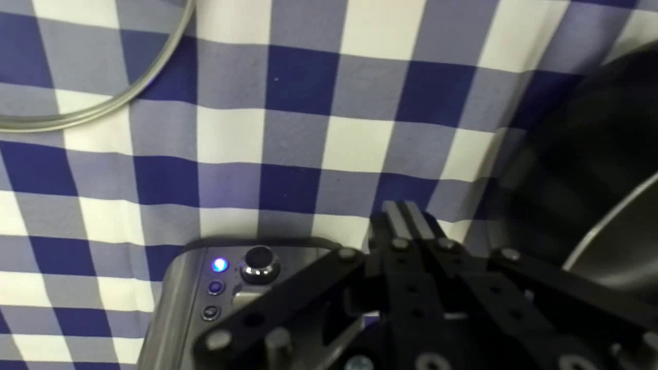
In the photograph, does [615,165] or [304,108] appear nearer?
[615,165]

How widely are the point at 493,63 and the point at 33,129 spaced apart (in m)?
0.29

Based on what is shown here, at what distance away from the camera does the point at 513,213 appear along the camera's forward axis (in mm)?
232

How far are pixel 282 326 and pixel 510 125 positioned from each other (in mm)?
226

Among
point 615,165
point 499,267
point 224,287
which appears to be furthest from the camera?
point 224,287

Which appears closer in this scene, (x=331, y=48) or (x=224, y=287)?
(x=331, y=48)

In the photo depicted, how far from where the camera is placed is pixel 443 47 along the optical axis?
0.748ft

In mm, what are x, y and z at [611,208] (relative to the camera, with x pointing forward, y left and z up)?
(168, -126, -10)

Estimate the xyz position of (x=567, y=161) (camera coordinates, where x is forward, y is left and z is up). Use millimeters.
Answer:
(202, -128, 14)

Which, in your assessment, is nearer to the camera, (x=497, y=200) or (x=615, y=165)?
(x=615, y=165)

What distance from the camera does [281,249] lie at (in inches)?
10.76

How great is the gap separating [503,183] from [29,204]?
0.34 meters

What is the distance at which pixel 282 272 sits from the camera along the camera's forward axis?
0.837ft

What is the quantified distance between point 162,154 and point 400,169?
6.53 inches

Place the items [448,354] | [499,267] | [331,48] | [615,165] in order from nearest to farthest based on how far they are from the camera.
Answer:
[448,354] < [499,267] < [615,165] < [331,48]

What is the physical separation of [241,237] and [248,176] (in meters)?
0.06

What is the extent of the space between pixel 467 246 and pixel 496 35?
16.5 centimetres

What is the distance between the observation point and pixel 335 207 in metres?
0.29

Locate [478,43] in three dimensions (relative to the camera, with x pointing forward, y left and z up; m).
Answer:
(0.228, -0.090, 0.086)

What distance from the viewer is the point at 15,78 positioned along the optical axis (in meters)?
0.23

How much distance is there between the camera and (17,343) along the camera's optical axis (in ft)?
1.17

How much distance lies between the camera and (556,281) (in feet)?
0.36

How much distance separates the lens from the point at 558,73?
0.788ft
